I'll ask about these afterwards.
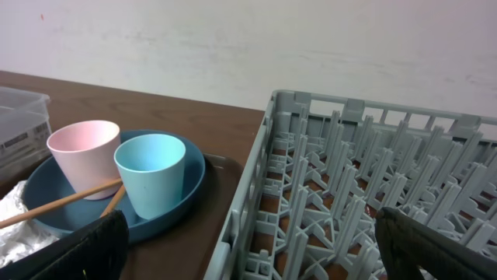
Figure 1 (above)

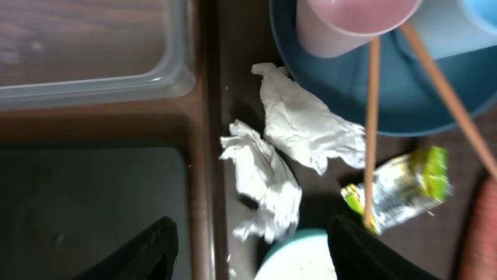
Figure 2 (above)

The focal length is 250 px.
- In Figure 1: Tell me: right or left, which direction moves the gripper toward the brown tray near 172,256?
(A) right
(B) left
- (B) left
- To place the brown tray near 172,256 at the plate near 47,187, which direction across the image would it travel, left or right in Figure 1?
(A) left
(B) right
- (A) left
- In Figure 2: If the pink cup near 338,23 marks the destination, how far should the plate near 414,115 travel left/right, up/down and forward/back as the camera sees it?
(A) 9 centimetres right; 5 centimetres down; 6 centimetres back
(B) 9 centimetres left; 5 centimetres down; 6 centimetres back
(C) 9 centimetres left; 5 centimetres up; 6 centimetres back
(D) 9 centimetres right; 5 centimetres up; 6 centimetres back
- (C) 9 centimetres left; 5 centimetres up; 6 centimetres back
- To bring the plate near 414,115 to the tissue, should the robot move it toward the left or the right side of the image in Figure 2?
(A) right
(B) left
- (B) left
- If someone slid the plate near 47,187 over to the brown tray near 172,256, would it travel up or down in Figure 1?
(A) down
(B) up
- (A) down
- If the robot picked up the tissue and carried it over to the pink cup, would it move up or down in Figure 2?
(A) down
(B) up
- (B) up
